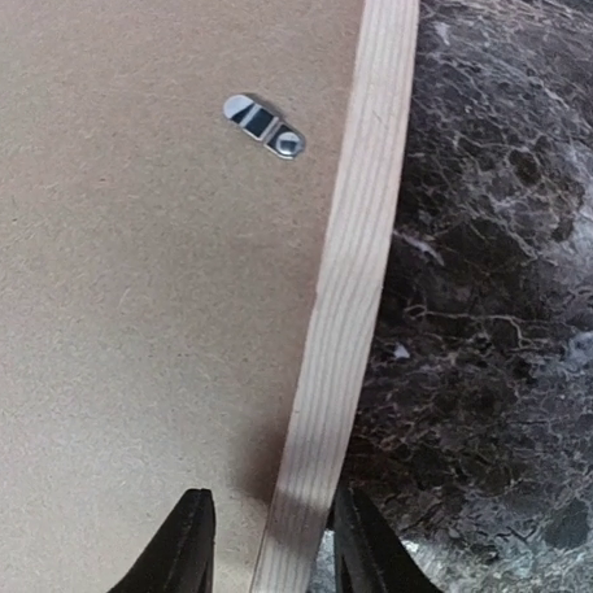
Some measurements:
From the gripper's perspective, how far above or below its aim is the board at x=90, y=295? -> Up: 3.3 centimetres.
Tell me if the board at x=90, y=295 is further right than the fingers. True or false? -> False.
Project the fingertip-to-board at x=90, y=295 vector onto the approach axis: how long is it? -> Roughly 4.3 centimetres.
